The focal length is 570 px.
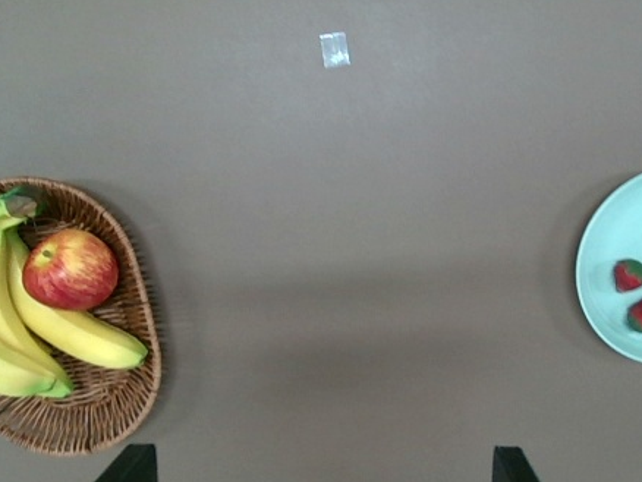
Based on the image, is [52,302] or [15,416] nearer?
[52,302]

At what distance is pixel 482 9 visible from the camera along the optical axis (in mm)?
519

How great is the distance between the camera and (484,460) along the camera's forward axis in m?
0.59

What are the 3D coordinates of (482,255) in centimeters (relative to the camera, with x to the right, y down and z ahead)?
(16.1, 1.5, 55.4)

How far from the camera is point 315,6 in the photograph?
0.53 meters

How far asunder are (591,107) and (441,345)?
27.4 cm

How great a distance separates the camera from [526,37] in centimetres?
51.9

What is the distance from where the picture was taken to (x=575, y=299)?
1.819ft

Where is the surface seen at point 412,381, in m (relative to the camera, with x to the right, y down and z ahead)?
(0.095, 0.145, 0.579)

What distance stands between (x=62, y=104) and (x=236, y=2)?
194 millimetres

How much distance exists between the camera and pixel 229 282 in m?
0.58

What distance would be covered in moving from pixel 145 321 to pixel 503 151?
0.39 metres

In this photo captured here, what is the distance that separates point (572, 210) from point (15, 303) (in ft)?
1.75

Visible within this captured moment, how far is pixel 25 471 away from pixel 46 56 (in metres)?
0.43

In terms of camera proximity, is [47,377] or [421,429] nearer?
[47,377]

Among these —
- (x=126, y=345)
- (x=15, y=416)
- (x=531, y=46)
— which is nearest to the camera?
(x=531, y=46)

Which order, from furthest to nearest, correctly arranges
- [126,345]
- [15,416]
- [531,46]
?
[15,416] > [126,345] > [531,46]

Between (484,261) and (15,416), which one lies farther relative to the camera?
(15,416)

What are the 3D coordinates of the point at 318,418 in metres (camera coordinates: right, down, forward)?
(-0.002, 0.185, 0.593)

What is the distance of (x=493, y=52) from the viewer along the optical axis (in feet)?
1.72

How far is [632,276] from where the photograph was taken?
1.693 feet

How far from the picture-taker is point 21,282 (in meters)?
0.54

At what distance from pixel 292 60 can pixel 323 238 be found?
0.562ft
